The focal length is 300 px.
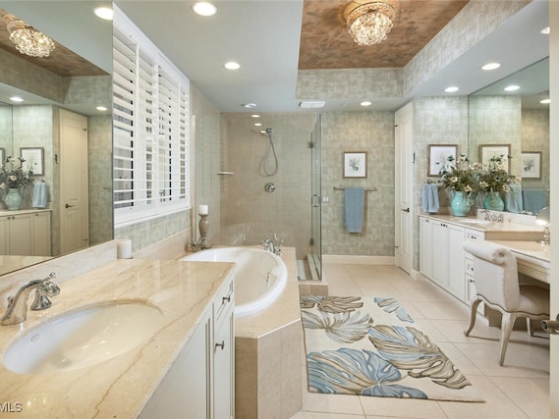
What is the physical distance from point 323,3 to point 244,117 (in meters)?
1.80

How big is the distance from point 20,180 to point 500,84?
14.1ft

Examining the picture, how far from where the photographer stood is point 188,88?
302cm

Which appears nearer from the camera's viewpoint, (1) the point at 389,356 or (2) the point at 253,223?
(1) the point at 389,356

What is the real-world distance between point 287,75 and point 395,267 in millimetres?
3313

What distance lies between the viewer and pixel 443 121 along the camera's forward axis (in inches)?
161

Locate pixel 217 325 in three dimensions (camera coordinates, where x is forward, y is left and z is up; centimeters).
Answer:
(114, 24, -44)

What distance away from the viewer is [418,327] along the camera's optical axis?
2771mm

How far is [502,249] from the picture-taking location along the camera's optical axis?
7.00ft

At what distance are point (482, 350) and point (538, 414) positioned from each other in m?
0.68

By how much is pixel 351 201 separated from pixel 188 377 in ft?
13.8

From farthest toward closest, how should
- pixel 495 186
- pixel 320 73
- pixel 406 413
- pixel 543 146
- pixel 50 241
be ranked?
pixel 320 73, pixel 495 186, pixel 543 146, pixel 406 413, pixel 50 241

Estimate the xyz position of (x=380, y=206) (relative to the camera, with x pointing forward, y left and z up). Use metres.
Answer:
(4.87, -1.60, 0.05)

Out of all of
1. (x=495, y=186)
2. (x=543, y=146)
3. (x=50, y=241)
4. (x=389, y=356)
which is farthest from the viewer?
(x=495, y=186)

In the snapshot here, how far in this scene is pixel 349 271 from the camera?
4508 millimetres

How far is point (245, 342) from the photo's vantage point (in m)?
1.49

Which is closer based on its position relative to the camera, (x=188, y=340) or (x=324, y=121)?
(x=188, y=340)

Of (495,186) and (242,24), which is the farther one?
(495,186)

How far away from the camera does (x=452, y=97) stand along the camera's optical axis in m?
4.05

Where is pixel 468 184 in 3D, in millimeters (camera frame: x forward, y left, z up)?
(3662, -2226, 290)

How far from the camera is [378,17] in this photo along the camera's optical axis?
262cm

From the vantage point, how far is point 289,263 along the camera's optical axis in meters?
3.00

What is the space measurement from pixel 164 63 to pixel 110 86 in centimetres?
105
